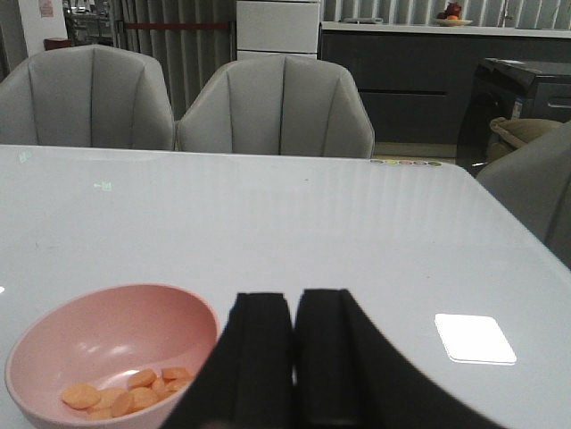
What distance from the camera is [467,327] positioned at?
0.417 metres

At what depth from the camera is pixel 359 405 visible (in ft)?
0.250

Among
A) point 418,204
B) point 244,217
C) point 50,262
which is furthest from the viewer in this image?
point 418,204

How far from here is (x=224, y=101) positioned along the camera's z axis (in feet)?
3.677

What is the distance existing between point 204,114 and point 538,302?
0.843 metres

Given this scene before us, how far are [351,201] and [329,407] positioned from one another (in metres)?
0.616

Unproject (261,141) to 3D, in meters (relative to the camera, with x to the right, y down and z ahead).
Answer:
(-0.056, -0.165, 1.160)

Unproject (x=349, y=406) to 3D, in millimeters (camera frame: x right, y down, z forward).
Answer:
(11, 35, 76)

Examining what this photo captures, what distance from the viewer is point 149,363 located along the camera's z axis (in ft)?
1.160

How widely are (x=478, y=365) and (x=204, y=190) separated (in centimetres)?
47.1

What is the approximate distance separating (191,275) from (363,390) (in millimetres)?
424

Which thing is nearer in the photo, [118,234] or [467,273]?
[467,273]

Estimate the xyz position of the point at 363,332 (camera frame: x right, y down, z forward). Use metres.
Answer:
(0.017, 0.027, 0.093)

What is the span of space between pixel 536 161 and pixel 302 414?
2.643 ft

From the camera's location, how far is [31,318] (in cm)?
40.9

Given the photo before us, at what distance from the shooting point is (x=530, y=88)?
158.8cm

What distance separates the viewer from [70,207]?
2.078ft

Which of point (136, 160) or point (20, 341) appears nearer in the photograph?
point (20, 341)

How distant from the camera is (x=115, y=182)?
28.55 inches

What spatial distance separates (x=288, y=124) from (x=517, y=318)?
0.818 m

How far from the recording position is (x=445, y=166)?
2.780 ft

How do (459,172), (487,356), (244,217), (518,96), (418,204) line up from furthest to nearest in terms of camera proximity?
(518,96), (459,172), (418,204), (244,217), (487,356)
